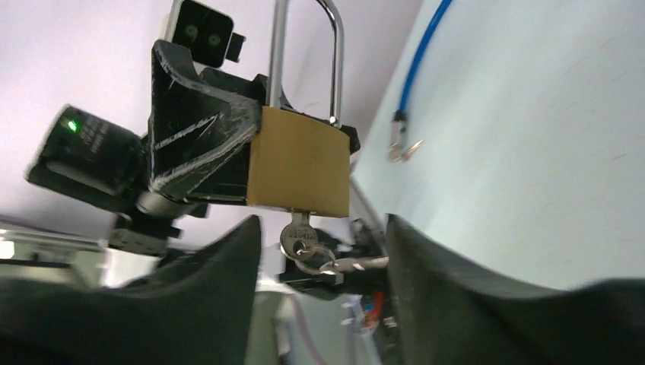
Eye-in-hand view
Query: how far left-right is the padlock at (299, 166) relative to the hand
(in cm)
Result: 1.1 centimetres to the left.
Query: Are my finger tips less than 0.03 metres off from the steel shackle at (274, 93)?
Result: No.
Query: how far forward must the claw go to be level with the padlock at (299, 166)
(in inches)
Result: 0.6 inches.
